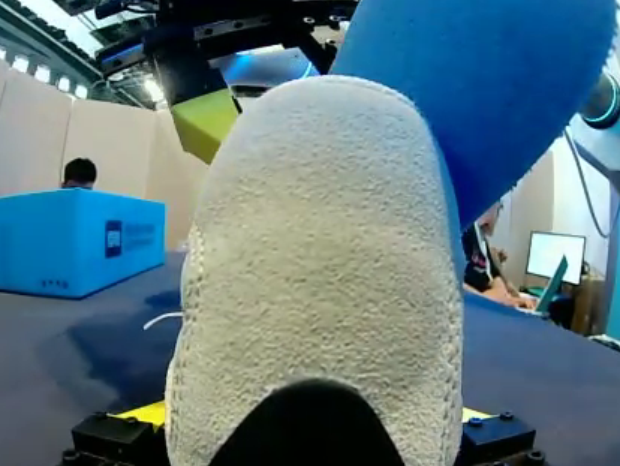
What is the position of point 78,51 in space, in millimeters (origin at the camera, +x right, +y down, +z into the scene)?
(-3880, -3332, 3690)

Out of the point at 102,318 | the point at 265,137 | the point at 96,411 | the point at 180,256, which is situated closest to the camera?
the point at 265,137

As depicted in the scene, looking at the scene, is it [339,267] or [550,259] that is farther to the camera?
[550,259]

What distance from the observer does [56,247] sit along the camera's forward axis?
1.018 feet

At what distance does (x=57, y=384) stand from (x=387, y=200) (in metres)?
0.210

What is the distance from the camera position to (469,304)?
44.6cm

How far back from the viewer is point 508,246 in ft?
7.233

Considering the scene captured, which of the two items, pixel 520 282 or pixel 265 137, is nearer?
pixel 265 137

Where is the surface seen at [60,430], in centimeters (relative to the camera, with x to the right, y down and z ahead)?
(-12.3, 9.0, 9.4)

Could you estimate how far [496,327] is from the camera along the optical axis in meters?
0.326

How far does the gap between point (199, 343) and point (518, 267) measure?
2.842 metres

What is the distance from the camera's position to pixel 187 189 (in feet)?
8.153

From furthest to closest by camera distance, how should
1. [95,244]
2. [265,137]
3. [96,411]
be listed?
[95,244] → [96,411] → [265,137]

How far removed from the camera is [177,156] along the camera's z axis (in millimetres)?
2489

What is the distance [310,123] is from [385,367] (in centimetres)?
4.9

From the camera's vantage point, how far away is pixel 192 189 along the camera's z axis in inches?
97.83

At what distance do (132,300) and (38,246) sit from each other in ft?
0.529

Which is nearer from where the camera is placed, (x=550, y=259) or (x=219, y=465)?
(x=219, y=465)

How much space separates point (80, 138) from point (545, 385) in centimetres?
278.2

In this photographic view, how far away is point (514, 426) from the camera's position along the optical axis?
0.197 ft

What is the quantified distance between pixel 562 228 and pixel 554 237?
62.1 cm

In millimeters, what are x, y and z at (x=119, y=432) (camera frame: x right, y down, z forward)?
(-48, 47, 56)

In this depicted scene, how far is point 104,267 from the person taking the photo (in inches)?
15.29
